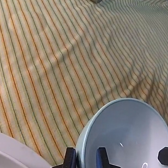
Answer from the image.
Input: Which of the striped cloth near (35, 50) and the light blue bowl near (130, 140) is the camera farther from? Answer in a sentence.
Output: Between the light blue bowl near (130, 140) and the striped cloth near (35, 50), the one that lies farther from the camera is the striped cloth.
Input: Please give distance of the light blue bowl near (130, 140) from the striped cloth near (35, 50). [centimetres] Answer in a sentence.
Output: From the light blue bowl near (130, 140) to the striped cloth near (35, 50) it is 14.2cm.
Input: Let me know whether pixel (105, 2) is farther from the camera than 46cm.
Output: no
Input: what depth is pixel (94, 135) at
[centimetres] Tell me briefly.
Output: The estimated depth of pixel (94, 135) from the camera is 14.0cm.
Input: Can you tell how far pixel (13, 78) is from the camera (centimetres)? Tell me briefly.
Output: The range from the camera to pixel (13, 78) is 16.3cm.
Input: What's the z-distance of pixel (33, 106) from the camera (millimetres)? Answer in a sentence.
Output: Seen from the camera, pixel (33, 106) lies at a depth of 160mm.
